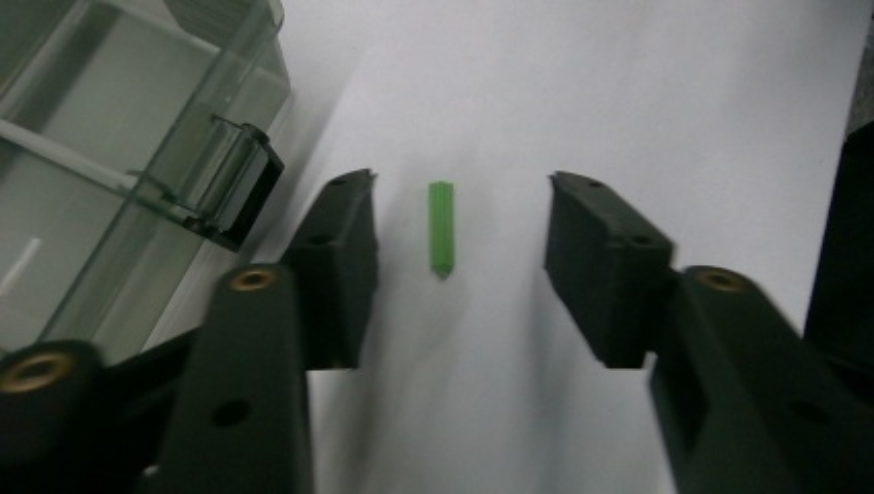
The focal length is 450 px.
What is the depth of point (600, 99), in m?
0.145
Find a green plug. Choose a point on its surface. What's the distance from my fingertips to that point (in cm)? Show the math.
Where the fingertips would meet: at (456, 227), depth ≈ 10.8 cm
Green plug: at (442, 227), depth ≈ 12.5 cm
Forward = object depth − fingertip depth = 12.5 − 10.8 = 1.7 cm
Right of the fingertips ≈ -0.3 cm
Down from the fingertips ≈ -0.1 cm
Total distance = √(forward² + right² + down²) = √(1.7² + (-0.3)² + (-0.1)²) = 1.7 cm
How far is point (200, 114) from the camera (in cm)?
8.6
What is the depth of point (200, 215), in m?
0.092
